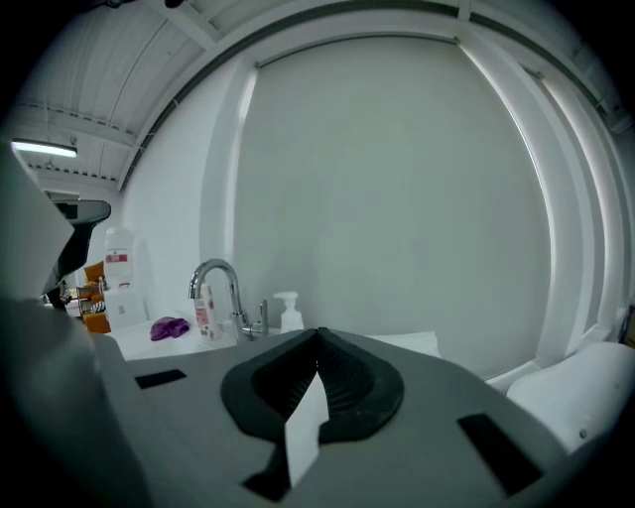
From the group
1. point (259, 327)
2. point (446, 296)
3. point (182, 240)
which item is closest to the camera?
point (259, 327)

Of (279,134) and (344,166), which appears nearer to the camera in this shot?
(344,166)

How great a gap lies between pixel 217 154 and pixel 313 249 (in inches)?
24.56

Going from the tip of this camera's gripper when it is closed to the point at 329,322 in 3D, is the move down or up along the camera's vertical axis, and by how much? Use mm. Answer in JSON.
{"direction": "down", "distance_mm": 197}

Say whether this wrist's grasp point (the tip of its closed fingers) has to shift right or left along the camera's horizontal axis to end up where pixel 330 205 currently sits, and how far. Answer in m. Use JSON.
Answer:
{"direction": "right", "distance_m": 0.050}

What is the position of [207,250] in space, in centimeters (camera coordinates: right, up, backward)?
(-44.2, 1.5, -52.1)

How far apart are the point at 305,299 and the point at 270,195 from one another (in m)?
0.43

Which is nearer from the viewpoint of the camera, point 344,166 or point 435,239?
point 435,239

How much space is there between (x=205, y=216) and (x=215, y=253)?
6.16 inches

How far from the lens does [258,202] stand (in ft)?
1.93

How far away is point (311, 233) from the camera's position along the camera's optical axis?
522 mm

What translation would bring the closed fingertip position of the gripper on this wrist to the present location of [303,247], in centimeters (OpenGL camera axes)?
(-4.7, 7.7, -42.6)

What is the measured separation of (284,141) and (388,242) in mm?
592

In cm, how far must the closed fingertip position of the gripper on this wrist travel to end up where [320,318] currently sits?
45.8

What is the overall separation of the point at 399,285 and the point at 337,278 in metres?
0.20

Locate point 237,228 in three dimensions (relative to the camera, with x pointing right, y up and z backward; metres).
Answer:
(-0.365, 0.116, -0.625)

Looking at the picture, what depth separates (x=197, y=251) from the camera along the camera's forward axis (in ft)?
1.60

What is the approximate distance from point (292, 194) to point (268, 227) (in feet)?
0.52

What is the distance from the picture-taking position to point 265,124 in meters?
0.58

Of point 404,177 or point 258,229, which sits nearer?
point 404,177

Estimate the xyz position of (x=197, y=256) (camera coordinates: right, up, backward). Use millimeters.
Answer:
(-467, -9, -490)

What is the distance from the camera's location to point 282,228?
55.4 cm

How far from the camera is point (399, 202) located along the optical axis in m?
0.43

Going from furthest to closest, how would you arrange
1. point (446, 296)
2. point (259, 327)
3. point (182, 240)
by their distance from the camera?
point (182, 240), point (446, 296), point (259, 327)

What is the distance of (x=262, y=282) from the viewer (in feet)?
1.94

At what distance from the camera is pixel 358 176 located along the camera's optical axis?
1.535 feet

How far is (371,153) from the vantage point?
0.45 metres
